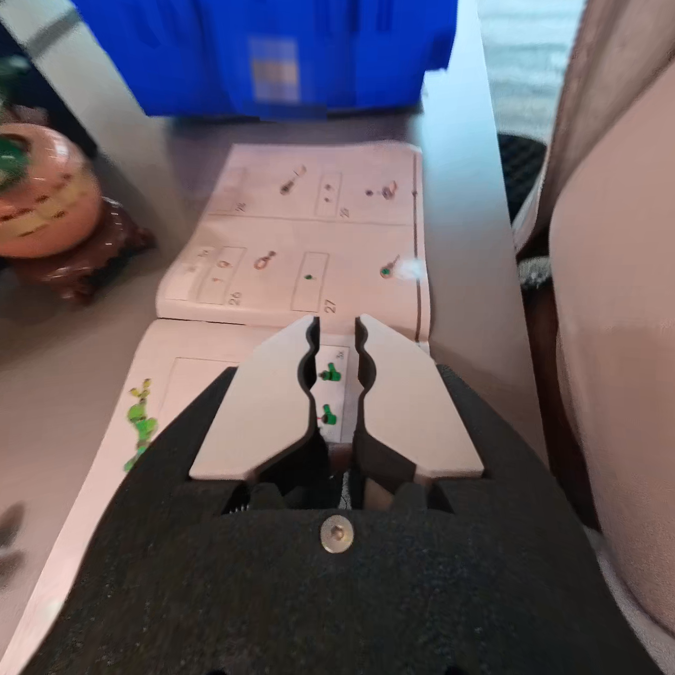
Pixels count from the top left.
Check whether the distance from the camera to the point at [433, 93] is below 20 in. Answer: Yes
Check whether the distance from the camera to the point at [118, 222] is below 11 in. Answer: Yes
Check whether the distance from the camera to the point at [55, 482] is below 10 in. Answer: Yes
Check whether the distance from the camera to the point at [642, 282] is below 9 in. Answer: Yes
Check whether the distance from the camera to the point at [78, 352] is below 4 in. Answer: No
Check whether the distance from the camera to the point at [433, 273] is below 16 in. Answer: Yes
depth from camera for the point at [20, 230]
Measure in inches. Roughly is fine. Number only. Answer: 6
